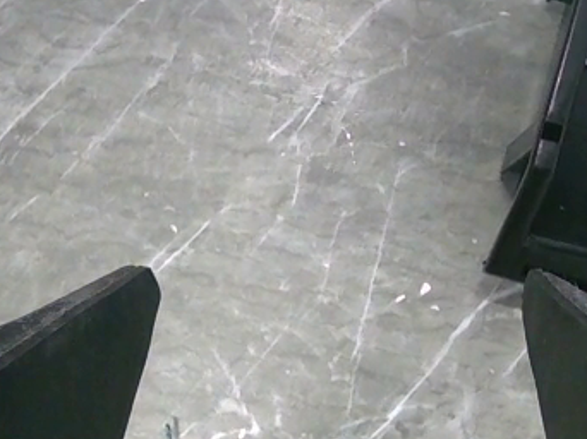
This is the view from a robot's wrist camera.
Operator: Is the point at (453, 148) less than 30 inches out from the lens?
Robot: Yes
Operator: Can you tell how far the point at (284, 350) is from the camera? Measure in inches. A rough figure will do. Answer in a sentence.
Robot: The depth is 13 inches.
Operator: Give me the depth of the point at (393, 91). Measure in inches. A rough figure will do. Tell me briefly.
Robot: Approximately 13 inches.
Operator: Give me the depth of the point at (335, 78). Measure in inches. A rough figure will do. Answer in a sentence.
Robot: The camera is 13 inches from the point at (335, 78).
Operator: Has the point at (278, 174) got more than 20 inches of space between it and the camera?
Robot: No
Operator: Is the camera more than 6.1 inches away from the point at (50, 347)?
Robot: No
Operator: depth from camera for the point at (388, 400)
Measure in inches. A rough figure will do. Tell me briefly.
Robot: Roughly 13 inches.
